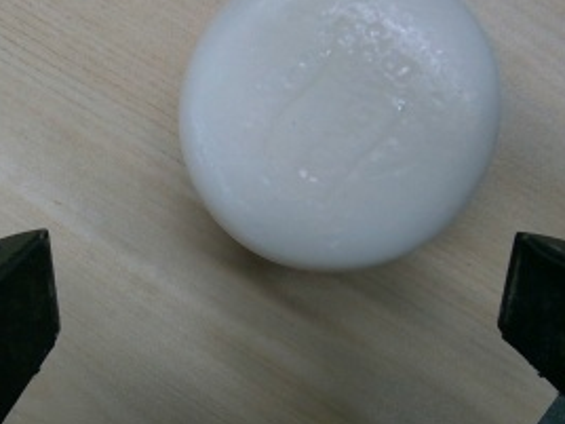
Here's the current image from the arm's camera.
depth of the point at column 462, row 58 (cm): 9.0
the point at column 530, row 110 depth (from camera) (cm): 12.7
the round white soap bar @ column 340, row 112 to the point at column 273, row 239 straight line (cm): 2.8
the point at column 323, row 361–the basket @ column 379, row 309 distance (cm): no basket in this image
